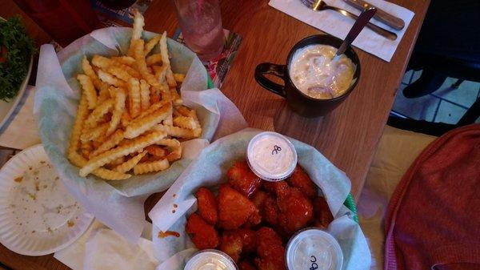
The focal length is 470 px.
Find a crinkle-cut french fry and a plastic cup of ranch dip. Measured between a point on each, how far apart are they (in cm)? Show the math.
Crinkle-cut french fry: pixel (121, 151), depth ≈ 57.5 cm
Plastic cup of ranch dip: pixel (271, 156), depth ≈ 58.7 cm
Offset in the image plane ≈ 18.5 cm
Depth offset = 58.7 − 57.5 = 1.2 cm
Straight-line distance = √(offset in the image plane² + depth offset²) = √(18.5² + 1.2²) = 18.5 cm
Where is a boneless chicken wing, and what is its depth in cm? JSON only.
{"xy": [233, 208], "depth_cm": 58.3}
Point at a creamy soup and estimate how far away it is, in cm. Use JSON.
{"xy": [321, 71], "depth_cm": 60.1}
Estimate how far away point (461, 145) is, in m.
0.730
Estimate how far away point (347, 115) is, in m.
0.676
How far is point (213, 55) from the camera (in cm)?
70.7
